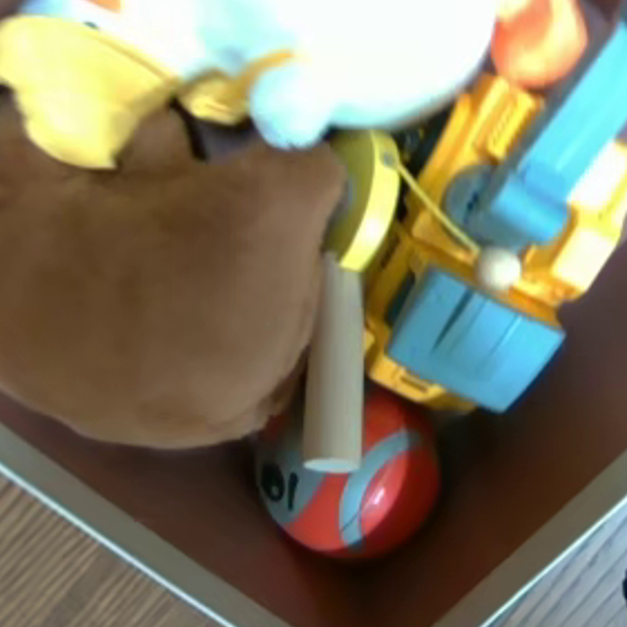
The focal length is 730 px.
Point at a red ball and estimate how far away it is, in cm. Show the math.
Pixel: (349, 514)
Opposite edges: (268, 510), (433, 449)
Span in the image = √((433 - 268)² + (510 - 449)²) = 176 px
Actual span ≈ 5.3 cm
Distance = focal length × actual span / span in the image = 730 × 5.3 / 176 = 22.0 cm
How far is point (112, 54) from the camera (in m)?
0.172
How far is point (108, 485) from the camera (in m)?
0.191
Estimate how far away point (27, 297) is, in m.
0.174
